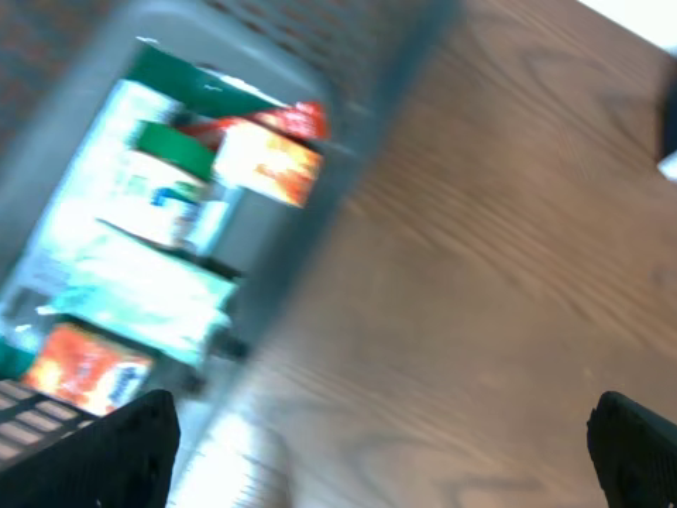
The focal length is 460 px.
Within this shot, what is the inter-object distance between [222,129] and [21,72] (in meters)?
0.151

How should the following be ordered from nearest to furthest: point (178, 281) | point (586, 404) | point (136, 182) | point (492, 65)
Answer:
point (136, 182), point (178, 281), point (586, 404), point (492, 65)

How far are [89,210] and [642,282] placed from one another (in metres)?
0.568

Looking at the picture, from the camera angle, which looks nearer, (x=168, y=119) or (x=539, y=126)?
(x=168, y=119)

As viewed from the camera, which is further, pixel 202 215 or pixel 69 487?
pixel 202 215

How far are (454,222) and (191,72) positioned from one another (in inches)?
11.61

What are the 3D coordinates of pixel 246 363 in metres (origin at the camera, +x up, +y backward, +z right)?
(-0.104, -0.446, -0.087)

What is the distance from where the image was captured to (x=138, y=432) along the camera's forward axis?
88 millimetres

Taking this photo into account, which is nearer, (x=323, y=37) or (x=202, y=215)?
(x=202, y=215)

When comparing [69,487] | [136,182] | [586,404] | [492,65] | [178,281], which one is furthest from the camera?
[492,65]

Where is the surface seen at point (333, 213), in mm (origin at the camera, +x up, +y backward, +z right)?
(41, -470, -4)

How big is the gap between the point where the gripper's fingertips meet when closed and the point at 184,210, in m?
0.315

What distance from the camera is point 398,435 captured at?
0.452 metres

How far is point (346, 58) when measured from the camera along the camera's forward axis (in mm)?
490

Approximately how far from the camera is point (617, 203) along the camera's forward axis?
49.9cm

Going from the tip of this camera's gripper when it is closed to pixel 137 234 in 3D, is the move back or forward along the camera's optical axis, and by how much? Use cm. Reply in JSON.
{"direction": "forward", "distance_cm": 25.6}

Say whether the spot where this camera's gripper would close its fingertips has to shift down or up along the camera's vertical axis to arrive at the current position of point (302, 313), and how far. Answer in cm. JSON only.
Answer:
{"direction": "down", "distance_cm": 2.5}

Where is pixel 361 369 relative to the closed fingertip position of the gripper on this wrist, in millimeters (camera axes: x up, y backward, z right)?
(-81, -361, 16)

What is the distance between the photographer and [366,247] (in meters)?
0.469

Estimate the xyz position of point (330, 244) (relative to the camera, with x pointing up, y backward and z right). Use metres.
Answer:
(0.009, -0.466, -0.007)

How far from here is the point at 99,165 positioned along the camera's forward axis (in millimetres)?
413

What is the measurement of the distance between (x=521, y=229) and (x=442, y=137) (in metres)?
0.132

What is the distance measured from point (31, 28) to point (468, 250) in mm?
419

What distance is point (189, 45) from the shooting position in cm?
43.6

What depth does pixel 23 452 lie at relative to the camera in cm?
31.4

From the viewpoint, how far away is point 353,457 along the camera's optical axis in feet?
1.465

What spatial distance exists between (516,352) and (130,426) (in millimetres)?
454
